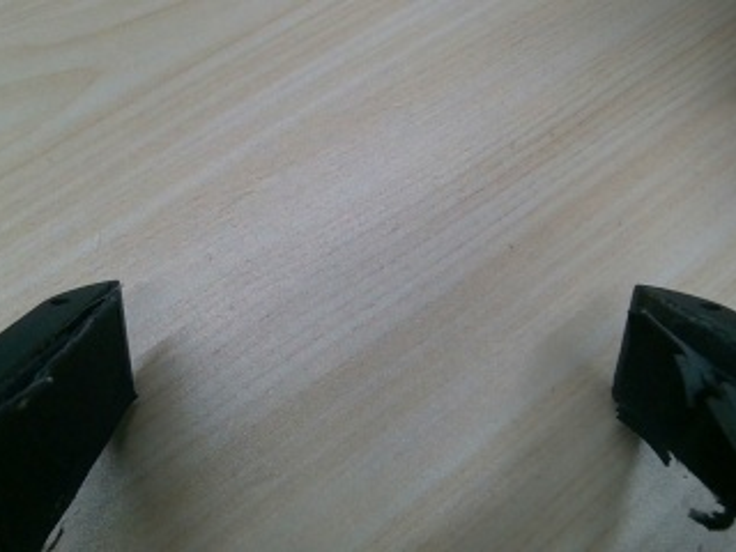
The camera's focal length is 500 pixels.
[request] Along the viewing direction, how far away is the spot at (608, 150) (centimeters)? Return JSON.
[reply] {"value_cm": 12.9}
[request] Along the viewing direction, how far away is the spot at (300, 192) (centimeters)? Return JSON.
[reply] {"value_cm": 11.7}
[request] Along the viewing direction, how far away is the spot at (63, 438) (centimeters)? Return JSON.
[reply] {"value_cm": 6.5}
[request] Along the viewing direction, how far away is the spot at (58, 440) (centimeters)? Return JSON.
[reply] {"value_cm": 6.4}
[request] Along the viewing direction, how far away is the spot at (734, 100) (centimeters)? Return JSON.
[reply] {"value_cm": 13.9}
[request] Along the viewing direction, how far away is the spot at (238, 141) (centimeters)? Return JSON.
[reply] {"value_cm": 12.3}
